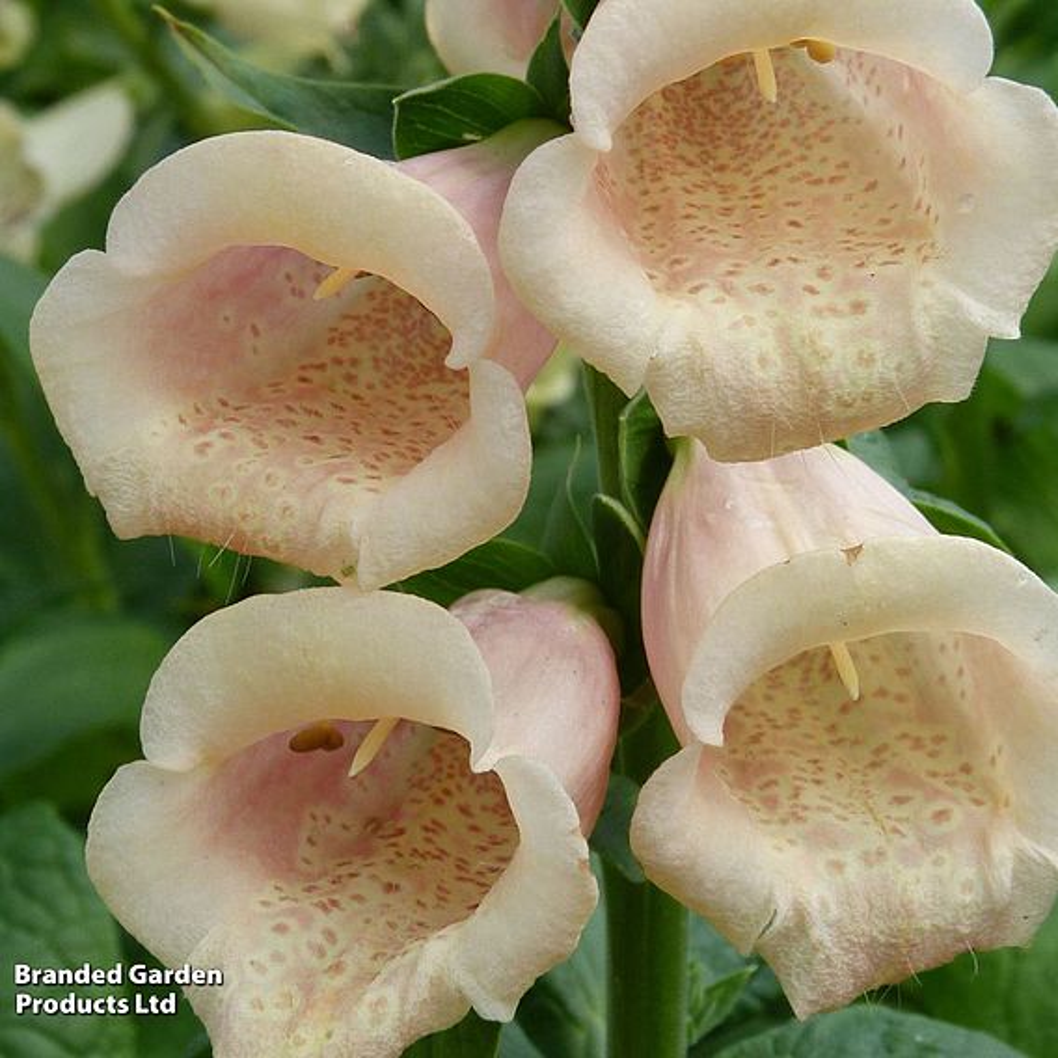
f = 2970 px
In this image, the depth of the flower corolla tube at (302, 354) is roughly 254 mm.
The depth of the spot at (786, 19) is 229 mm.
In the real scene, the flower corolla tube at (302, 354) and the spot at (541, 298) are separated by 36 mm, point to point.
